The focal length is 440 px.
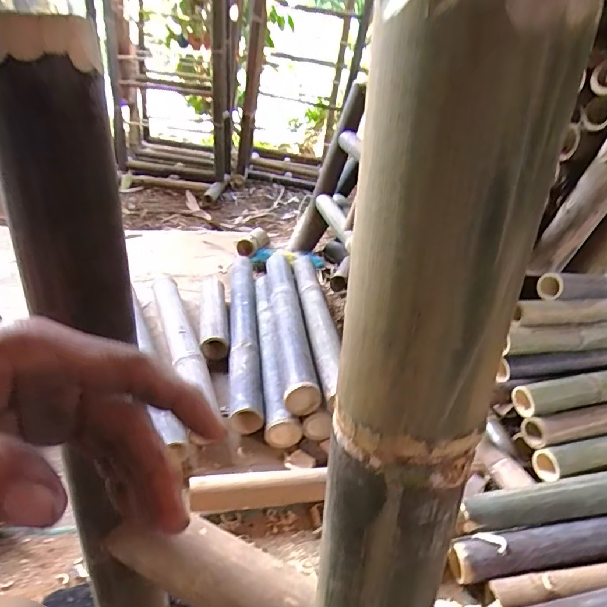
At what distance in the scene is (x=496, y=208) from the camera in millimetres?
131

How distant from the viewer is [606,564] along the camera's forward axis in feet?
2.24

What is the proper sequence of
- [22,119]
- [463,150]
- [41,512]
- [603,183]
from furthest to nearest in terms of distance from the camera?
[603,183], [22,119], [41,512], [463,150]

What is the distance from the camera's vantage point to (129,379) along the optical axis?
0.20m

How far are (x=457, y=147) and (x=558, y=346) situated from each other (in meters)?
0.96

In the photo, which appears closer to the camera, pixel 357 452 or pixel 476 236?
pixel 476 236

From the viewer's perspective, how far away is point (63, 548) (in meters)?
0.68

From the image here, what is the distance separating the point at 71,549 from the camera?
680 mm

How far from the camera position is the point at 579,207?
3.439ft

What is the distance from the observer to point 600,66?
911 millimetres

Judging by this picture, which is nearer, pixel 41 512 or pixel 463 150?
pixel 463 150

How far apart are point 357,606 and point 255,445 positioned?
705 millimetres

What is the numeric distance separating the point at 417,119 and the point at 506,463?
2.798 feet

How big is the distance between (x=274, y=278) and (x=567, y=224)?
75.2cm

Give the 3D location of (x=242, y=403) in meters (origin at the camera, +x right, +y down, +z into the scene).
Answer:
(-0.122, 0.201, 0.893)

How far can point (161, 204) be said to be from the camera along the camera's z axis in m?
2.44

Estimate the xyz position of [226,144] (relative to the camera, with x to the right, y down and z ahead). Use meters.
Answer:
(-0.452, -0.929, 2.604)

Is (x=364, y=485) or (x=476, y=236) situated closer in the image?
(x=476, y=236)

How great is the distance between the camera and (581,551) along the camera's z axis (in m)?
0.70

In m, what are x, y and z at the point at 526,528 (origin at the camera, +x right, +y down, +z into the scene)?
(0.359, 0.361, 0.716)

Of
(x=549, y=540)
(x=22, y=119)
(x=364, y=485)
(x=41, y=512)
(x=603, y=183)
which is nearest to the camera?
(x=41, y=512)

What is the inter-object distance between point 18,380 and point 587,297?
1111 mm

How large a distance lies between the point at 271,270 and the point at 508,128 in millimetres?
1203
